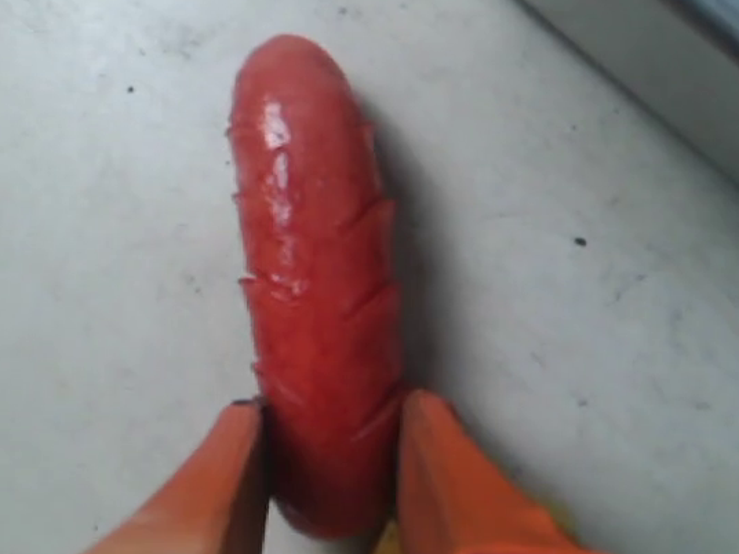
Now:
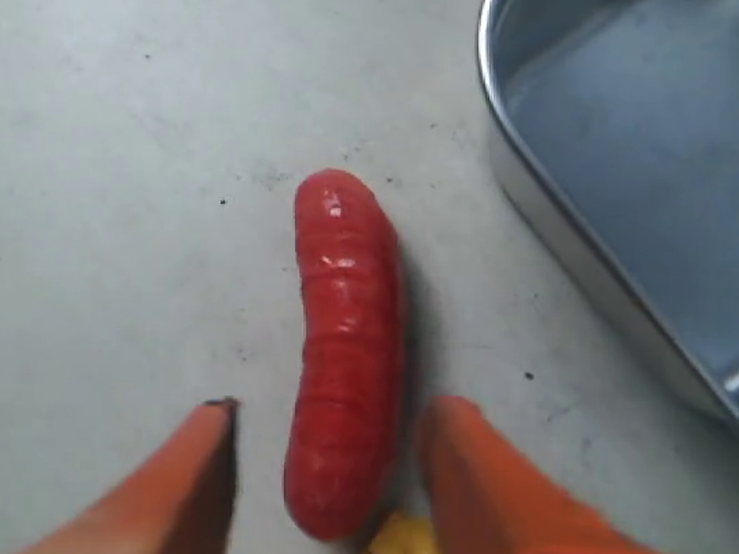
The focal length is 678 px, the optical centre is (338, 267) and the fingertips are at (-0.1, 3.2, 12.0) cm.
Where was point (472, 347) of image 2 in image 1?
[493, 219]
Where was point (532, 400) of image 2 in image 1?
[590, 273]
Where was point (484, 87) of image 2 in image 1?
out of view
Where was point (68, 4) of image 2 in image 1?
out of view
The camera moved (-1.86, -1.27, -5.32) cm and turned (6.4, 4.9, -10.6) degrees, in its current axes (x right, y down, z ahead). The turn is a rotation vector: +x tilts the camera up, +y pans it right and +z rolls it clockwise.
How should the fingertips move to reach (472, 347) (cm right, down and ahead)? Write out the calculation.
Same point in image 1: (493, 219)
Lens distortion: small
With the camera's turn undone = (493, 219) rotated by (-6.4, -4.9, 10.6) degrees = (432, 318)
Disparity in x = 432 - 472 = -40 px
Pixels from centre = 432 - 338 = 94 px
Depth = (focal length · move right - pixels from centre · move ahead) / disparity = (678 · (-1.86) - 94 · (-5.32)) / (-40) = (-1261.08 - (-500.08)) / (-40) = -761 / (-40) = 19.0 cm
Right of the camera = (x - centre x) · depth / focal length = (472 - 338) · 19.0 / 678 = 3.8 cm
Down from the camera = (y - centre y) · depth / focal length = (347 - 267) · 19.0 / 678 = 2.2 cm
From the fingertips = (right, down, depth) - fingertips = (3.8, 2.2, 19.0) - (-0.1, 3.2, 12.0) = (3.9, -1.0, 7.0) cm
Would closing now pinch that exact spot? no
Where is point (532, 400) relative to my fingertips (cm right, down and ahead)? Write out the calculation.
Same point in image 1: (590, 273)
Lens distortion: small
With the camera's turn undone = (590, 273) rotated by (-6.4, -4.9, 10.6) degrees = (516, 388)
Disparity in x = 516 - 532 = -16 px
Pixels from centre = 516 - 338 = 178 px
Depth = (focal length · move right - pixels from centre · move ahead) / disparity = (678 · (-1.86) - 178 · (-5.32)) / (-16) = (-1261.08 - (-946.96)) / (-16) = -314.12 / (-16) = 19.6 cm
Right of the camera = (x - centre x) · depth / focal length = (532 - 338) · 19.6 / 678 = 5.6 cm
Down from the camera = (y - centre y) · depth / focal length = (400 - 267) · 19.6 / 678 = 3.8 cm
From the fingertips = (right, down, depth) - fingertips = (5.6, 3.8, 19.6) - (-0.1, 3.2, 12.0) = (5.7, 0.6, 7.6) cm
Would closing now pinch that exact spot? no
